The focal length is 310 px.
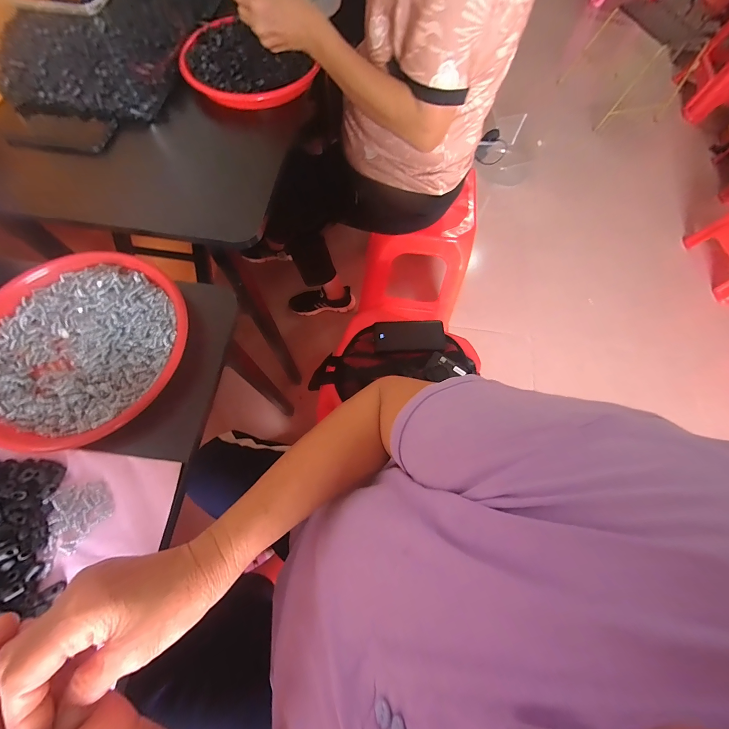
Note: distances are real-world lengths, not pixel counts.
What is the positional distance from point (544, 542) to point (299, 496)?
0.206 metres

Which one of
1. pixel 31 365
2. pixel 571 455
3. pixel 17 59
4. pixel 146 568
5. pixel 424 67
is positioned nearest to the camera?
pixel 571 455

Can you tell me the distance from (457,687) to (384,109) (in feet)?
2.152

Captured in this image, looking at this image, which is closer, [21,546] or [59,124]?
[21,546]

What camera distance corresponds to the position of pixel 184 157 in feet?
1.831

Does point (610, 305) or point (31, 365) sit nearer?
point (31, 365)

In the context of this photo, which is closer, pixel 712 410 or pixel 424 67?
pixel 424 67

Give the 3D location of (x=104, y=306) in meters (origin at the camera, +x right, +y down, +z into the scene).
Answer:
(-0.302, -0.067, 0.363)

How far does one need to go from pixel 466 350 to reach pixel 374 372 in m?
0.221

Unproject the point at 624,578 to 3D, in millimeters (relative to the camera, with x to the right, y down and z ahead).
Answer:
(109, 89, 130)

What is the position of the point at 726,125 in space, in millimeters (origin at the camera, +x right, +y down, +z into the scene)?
(1844, -1218, 1595)

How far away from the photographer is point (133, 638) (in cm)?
19.5

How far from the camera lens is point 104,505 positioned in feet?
1.047

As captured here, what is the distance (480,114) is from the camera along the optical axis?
0.559m

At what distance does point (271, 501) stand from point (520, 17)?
2.289 feet

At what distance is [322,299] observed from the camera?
1185 mm

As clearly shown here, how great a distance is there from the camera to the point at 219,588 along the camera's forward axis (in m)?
0.238

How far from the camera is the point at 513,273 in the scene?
1.467 m

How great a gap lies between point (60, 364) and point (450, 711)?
486 mm

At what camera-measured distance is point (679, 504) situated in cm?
12.7

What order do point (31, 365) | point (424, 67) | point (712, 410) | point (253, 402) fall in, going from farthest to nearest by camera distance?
point (712, 410) → point (253, 402) → point (424, 67) → point (31, 365)

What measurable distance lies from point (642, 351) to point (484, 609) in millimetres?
1600

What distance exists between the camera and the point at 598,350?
1.375m
